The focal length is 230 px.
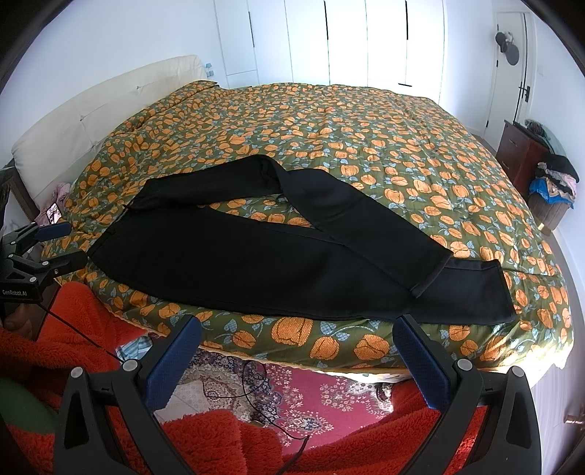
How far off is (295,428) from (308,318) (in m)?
0.529

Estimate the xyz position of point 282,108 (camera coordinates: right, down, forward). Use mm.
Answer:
(-77, -752, 1018)

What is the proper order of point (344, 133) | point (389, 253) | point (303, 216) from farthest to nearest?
point (344, 133) → point (303, 216) → point (389, 253)

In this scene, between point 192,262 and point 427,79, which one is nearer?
point 192,262

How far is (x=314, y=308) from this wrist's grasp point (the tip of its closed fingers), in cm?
15.7

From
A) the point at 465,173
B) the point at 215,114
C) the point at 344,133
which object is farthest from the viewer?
the point at 215,114

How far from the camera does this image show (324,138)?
0.660 m

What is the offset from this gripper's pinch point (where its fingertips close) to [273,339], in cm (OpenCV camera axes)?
(-3.0, 7.4, 13.4)

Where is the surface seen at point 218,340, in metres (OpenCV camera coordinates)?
(-0.108, 0.124, 0.280)

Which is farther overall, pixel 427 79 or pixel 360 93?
pixel 427 79

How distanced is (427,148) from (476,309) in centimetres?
59.7

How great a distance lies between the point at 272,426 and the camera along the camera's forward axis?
1.771 ft

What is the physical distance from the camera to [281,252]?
0.365 meters

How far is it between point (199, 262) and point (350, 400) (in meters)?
0.599

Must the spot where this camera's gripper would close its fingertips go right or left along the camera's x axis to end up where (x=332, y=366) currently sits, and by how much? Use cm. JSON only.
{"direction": "right", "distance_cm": 4.5}

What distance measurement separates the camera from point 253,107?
110.2cm

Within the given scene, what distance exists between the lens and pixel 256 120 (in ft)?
2.962

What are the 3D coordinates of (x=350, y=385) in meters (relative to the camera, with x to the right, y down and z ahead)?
(0.170, 0.429, 0.609)

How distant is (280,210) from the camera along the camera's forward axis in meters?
0.454

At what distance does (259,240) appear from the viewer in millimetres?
387

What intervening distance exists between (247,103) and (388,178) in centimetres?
113.3

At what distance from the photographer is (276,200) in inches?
18.85

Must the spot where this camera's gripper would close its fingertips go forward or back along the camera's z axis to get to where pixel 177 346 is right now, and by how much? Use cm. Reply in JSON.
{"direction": "back", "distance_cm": 4.6}

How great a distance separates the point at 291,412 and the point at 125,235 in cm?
69.2

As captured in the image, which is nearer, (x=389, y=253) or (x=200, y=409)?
(x=389, y=253)

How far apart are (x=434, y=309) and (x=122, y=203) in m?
0.859

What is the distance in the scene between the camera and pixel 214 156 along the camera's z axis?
26.84 inches
